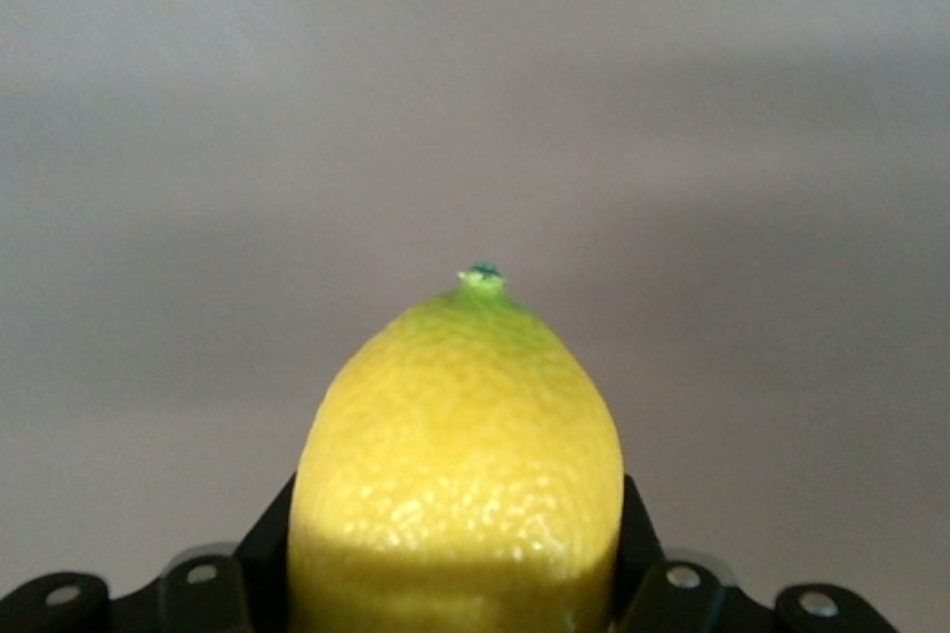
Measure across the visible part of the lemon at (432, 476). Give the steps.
Real size ≈ 5.9 cm
Opposite edges: (298, 476), (622, 476)
Apparent size = 622 - 298 = 324 px
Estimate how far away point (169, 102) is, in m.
0.284
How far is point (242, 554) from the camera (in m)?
0.120
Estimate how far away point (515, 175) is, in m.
0.293
